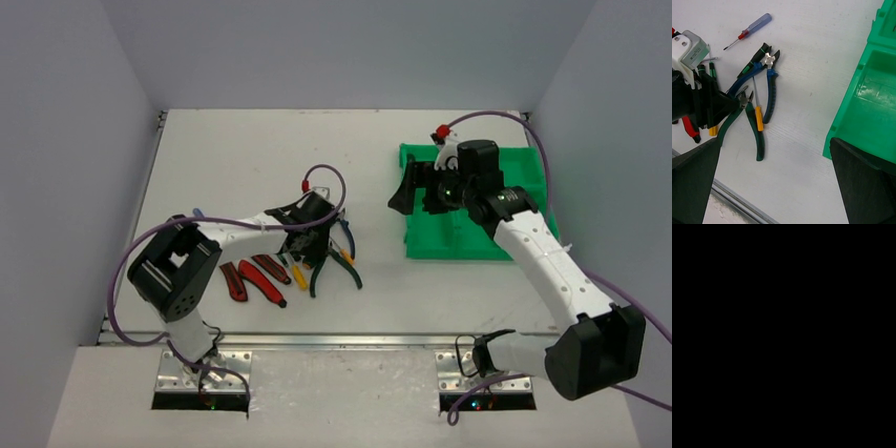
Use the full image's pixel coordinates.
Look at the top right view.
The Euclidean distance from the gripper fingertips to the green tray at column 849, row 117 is 20.6 centimetres.
